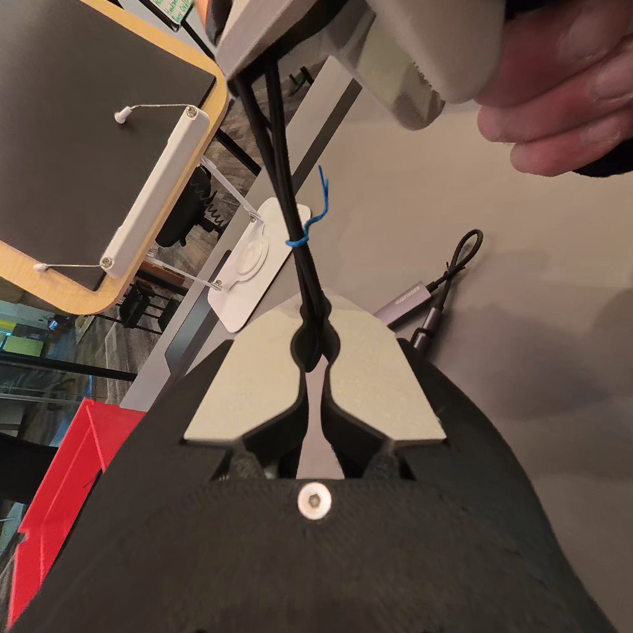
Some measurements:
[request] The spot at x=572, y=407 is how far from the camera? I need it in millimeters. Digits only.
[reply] 157
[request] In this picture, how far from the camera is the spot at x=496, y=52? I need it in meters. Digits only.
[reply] 0.08
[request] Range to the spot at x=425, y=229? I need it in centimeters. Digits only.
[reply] 26
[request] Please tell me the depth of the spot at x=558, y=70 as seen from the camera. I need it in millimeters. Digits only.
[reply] 85
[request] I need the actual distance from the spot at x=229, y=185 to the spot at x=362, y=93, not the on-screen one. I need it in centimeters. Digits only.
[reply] 26
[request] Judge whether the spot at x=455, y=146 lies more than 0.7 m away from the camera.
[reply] No
